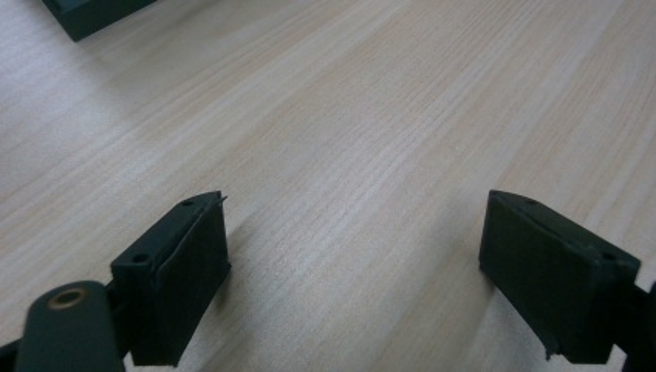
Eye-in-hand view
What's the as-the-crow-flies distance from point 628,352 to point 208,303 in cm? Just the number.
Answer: 8
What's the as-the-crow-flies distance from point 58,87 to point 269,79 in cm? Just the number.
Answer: 9
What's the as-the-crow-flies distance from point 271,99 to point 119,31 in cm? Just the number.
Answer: 9
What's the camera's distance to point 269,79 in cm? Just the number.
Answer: 14
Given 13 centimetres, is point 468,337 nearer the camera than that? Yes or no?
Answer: Yes
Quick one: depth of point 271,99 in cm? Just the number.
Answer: 14
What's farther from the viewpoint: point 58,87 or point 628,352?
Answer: point 58,87
